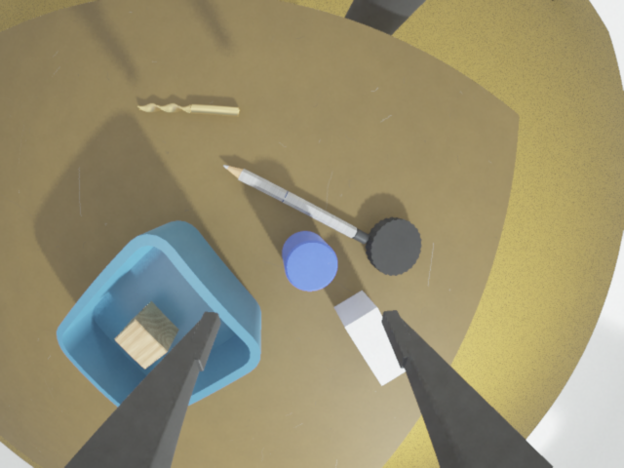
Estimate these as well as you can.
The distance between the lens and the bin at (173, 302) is 21.5 cm.
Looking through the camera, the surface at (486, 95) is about 23.2 cm away.
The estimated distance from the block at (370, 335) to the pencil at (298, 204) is 13.2 cm.
